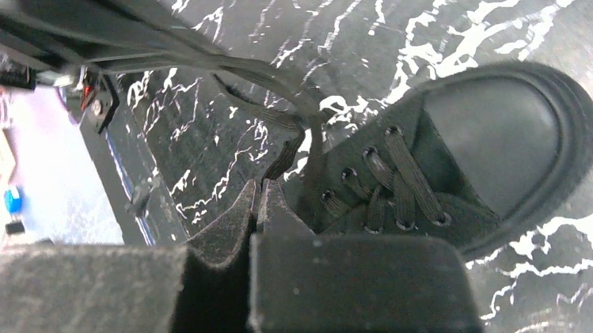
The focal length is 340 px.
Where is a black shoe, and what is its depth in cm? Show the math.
Pixel: (469, 160)
Endpoints: (401, 100), (506, 242)
Apparent size = √((506 - 401)² + (242 - 100)²) = 177 px
Real size ≈ 8.0 cm
Depth = focal length · real size / apparent size = 340 · 8.0 / 177 = 15.4 cm
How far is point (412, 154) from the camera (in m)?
0.160
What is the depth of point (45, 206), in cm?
62.8
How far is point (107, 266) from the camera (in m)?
0.032
